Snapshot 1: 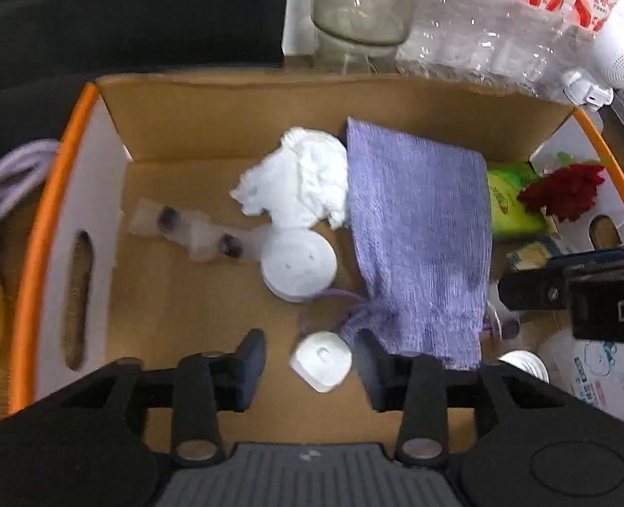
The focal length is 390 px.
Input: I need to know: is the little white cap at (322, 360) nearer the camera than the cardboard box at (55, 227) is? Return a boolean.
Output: False
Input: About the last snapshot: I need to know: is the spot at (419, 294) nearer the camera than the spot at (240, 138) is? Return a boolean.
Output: True
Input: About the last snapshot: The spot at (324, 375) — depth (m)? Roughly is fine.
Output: ~0.18m.
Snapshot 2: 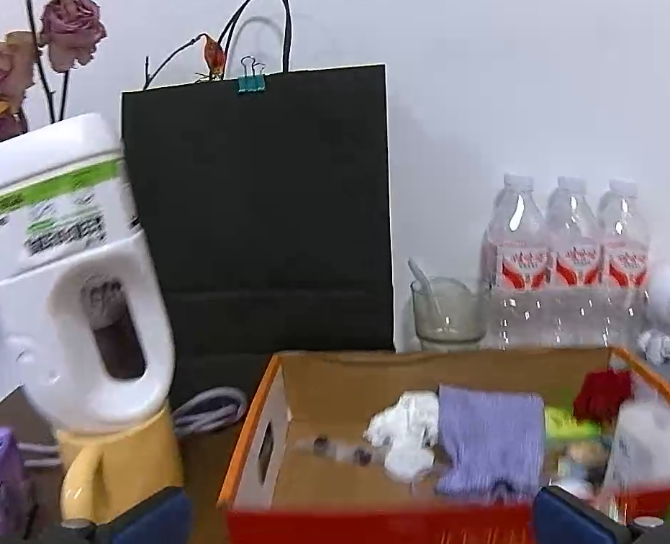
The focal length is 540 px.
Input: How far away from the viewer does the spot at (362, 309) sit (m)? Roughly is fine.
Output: ~0.48m.
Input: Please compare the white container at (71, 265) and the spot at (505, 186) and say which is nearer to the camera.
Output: The white container at (71, 265).
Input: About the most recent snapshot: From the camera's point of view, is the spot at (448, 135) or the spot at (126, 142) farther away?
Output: The spot at (448, 135).
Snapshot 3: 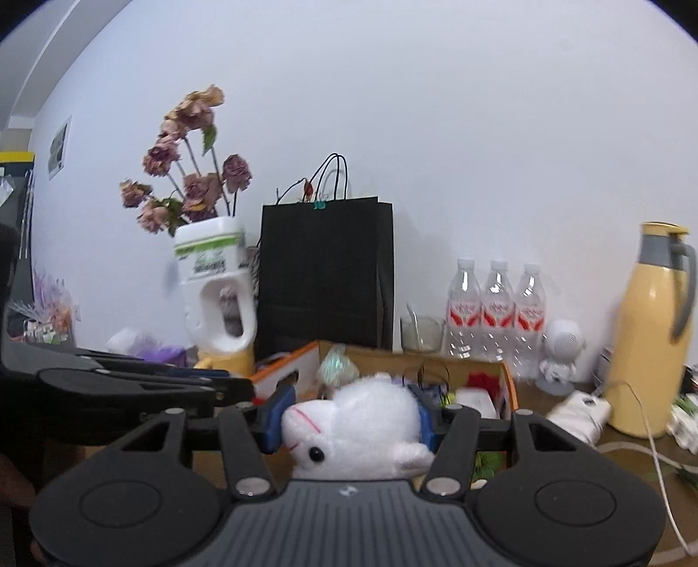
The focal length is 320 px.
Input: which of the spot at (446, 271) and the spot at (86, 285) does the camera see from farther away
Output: The spot at (86, 285).
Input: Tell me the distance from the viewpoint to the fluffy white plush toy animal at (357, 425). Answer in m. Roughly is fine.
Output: ~0.10m.
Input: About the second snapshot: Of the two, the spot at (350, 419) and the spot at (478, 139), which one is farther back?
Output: The spot at (478, 139).
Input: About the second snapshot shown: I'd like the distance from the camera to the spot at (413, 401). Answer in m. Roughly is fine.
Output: ~0.45m.
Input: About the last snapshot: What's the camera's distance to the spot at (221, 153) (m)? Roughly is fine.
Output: ~0.72m.
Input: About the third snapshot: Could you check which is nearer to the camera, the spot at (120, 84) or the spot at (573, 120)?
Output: The spot at (573, 120).
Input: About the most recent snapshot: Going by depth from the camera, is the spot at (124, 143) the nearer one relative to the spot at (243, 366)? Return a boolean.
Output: False
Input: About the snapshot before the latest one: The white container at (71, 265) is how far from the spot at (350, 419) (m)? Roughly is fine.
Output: ~0.28m.
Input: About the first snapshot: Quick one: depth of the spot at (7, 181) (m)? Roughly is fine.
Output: ~0.19m.
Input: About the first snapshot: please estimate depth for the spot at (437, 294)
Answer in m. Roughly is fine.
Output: ~0.19m.
